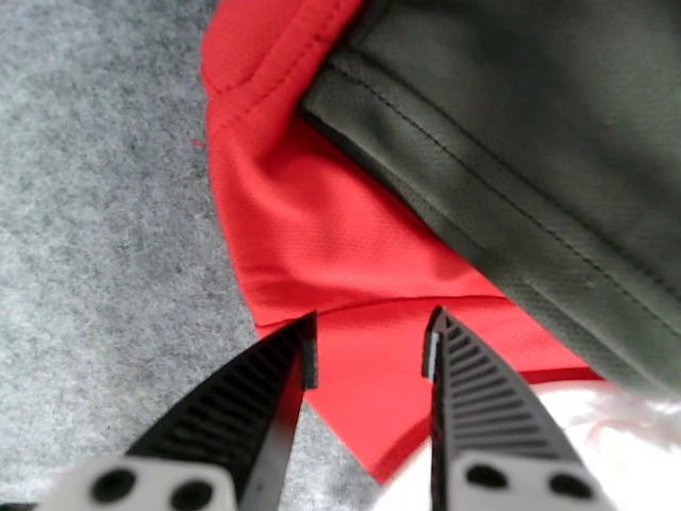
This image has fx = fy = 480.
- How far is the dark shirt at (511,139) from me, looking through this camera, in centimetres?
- The dark shirt at (511,139) lies at roughly 11.9 centimetres from the camera.
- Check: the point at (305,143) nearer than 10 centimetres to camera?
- no
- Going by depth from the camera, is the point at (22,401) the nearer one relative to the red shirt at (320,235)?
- no
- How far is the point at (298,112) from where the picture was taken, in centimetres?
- The estimated depth of the point at (298,112) from the camera is 12.8 centimetres.
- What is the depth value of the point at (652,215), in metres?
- Seen from the camera, the point at (652,215) lies at a depth of 0.116 metres.
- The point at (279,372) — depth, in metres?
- From the lens, the point at (279,372) is about 0.105 metres away.
